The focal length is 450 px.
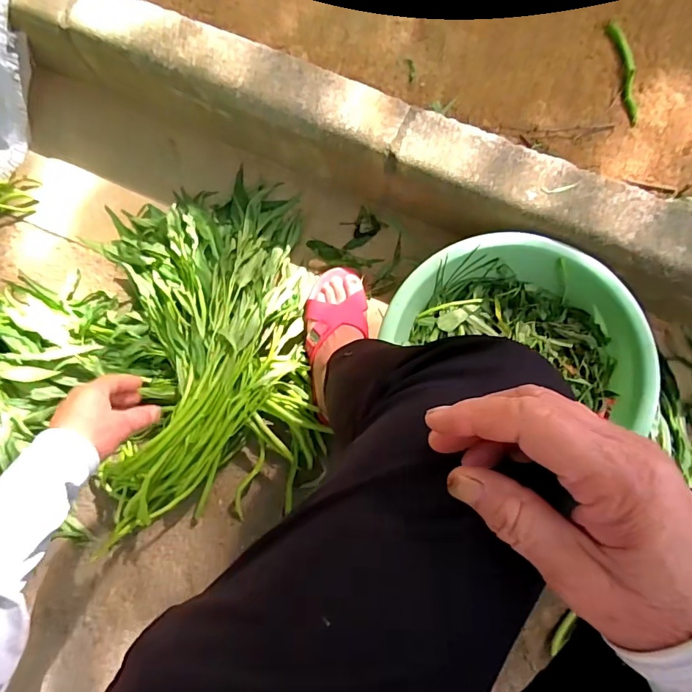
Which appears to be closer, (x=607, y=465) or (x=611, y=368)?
(x=607, y=465)

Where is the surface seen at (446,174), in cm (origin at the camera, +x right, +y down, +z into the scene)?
(13.2, -22.6, 59.4)

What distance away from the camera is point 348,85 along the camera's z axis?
2.014ft

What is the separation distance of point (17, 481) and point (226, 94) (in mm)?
541

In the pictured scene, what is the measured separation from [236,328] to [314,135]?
11.27 inches

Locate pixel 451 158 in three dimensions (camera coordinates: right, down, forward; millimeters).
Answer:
(139, -247, 597)

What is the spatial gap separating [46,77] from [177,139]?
20.8 centimetres

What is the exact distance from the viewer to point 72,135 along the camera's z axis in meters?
0.750

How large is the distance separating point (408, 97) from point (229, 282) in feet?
1.268

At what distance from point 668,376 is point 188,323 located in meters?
0.706

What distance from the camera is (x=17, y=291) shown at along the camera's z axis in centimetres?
70.1

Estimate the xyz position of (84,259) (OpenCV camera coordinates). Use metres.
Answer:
(-0.414, -0.138, 0.717)

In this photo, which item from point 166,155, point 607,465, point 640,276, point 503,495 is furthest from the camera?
point 166,155

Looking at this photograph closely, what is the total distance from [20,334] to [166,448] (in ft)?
1.001

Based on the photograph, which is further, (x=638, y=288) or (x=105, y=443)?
(x=638, y=288)

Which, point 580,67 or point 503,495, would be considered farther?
point 580,67

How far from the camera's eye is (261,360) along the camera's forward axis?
2.059ft

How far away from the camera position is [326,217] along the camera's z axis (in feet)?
2.395

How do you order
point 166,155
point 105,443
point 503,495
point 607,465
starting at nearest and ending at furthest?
point 607,465 < point 503,495 < point 105,443 < point 166,155

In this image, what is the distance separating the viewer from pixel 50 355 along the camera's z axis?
669 millimetres

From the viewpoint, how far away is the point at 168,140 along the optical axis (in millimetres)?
749

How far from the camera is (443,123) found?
602 millimetres

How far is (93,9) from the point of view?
630 millimetres
